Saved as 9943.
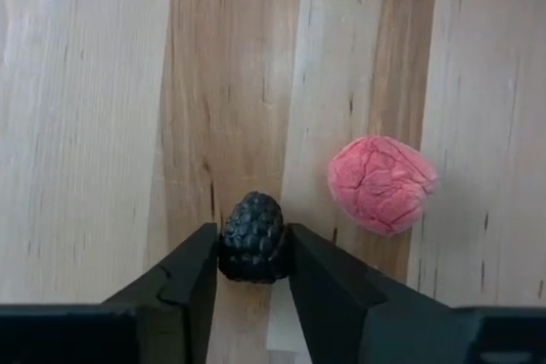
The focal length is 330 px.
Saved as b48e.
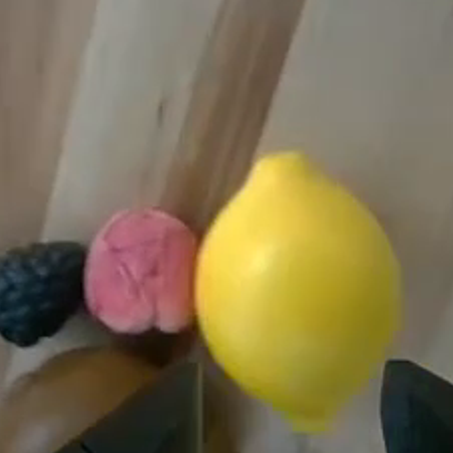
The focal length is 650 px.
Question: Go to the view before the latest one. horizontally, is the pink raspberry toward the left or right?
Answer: Right

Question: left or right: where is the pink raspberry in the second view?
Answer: Left

